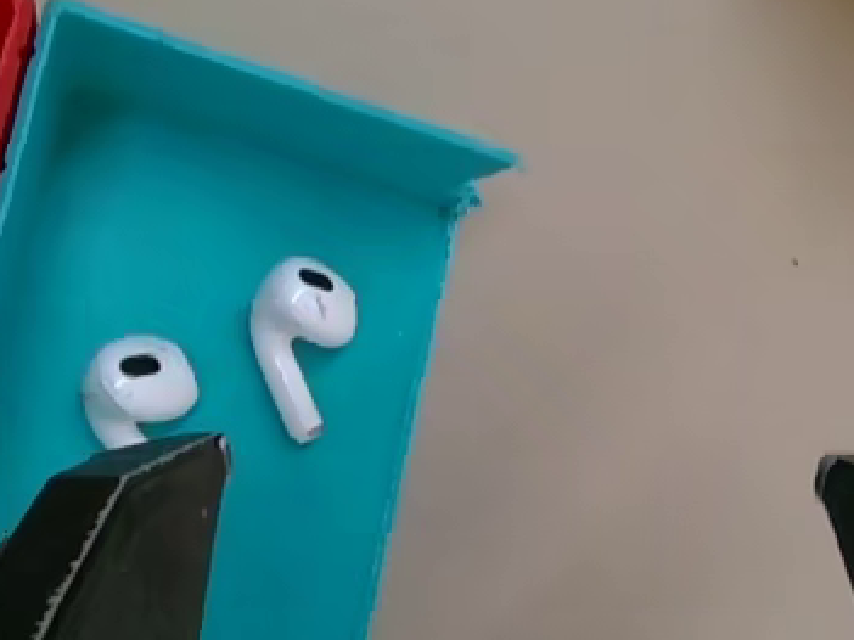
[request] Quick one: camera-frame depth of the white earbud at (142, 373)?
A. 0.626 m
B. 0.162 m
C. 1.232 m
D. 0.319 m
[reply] B. 0.162 m
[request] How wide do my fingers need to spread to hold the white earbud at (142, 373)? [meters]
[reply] 0.019 m.
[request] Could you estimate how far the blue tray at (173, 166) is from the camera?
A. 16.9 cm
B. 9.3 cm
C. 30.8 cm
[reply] A. 16.9 cm
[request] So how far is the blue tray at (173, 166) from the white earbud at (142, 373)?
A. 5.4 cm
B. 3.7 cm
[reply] B. 3.7 cm
